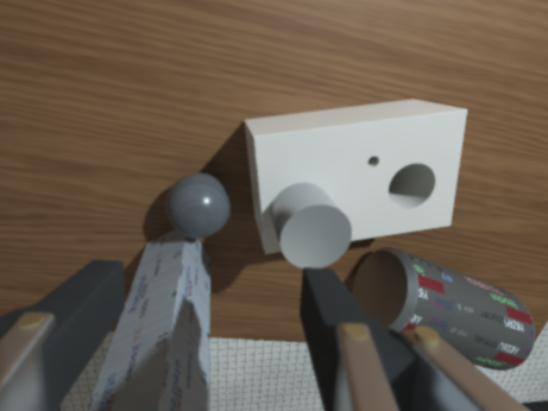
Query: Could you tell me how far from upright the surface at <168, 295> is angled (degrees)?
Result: 0°.
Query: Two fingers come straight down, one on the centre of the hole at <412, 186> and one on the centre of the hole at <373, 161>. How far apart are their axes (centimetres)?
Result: 3.1 cm.
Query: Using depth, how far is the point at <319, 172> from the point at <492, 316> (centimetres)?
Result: 17.5 cm.
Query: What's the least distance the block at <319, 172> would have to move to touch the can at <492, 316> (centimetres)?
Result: 3.1 cm.
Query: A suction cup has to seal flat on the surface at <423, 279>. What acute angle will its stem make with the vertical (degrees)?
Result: 56°.
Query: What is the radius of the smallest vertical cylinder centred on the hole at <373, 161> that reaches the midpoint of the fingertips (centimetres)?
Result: 9.3 cm.
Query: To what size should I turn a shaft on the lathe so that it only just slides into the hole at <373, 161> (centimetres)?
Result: 0.7 cm.
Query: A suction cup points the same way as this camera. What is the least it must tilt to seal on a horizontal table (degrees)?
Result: 27°.
